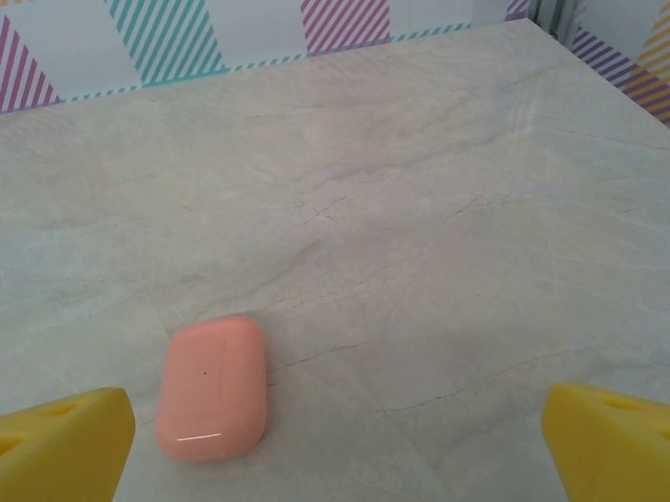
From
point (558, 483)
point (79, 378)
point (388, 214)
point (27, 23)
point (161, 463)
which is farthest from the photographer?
point (27, 23)

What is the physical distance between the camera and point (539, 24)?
425 millimetres

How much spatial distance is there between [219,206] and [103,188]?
0.098 meters

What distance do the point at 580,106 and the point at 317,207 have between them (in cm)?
20.7

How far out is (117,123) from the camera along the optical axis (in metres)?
0.356

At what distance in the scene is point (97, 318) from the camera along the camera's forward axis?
8.62 inches

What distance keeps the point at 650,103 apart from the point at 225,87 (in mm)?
365

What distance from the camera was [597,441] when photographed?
76 millimetres

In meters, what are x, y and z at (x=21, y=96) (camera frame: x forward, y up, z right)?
(0.417, 0.159, -0.316)

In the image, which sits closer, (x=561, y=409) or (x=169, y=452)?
(x=561, y=409)

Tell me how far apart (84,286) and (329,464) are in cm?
17.3

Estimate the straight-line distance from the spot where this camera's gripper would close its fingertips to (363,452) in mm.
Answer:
81

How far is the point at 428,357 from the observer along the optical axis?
0.601 feet

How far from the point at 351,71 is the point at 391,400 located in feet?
0.981

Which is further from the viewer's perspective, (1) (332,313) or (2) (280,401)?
(1) (332,313)

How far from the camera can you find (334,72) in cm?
37.2

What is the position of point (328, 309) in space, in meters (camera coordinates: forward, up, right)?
(0.206, -0.028, -0.001)

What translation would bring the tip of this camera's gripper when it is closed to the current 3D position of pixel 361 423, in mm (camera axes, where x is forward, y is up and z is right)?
(75, -35, 11)

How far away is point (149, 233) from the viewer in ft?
0.848

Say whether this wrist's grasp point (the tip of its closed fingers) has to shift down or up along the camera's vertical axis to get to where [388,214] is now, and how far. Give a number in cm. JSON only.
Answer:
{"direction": "up", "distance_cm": 5.7}

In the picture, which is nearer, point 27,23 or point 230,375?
point 230,375

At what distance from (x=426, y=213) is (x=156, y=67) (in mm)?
336

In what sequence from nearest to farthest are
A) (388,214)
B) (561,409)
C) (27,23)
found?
(561,409), (388,214), (27,23)

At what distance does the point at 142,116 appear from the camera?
36.0 centimetres

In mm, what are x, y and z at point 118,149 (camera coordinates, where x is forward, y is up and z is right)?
(330, 84, -171)

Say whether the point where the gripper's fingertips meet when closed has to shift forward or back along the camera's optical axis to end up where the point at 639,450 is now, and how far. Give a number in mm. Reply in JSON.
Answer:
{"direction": "back", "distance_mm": 27}

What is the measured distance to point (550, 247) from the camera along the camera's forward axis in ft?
0.706
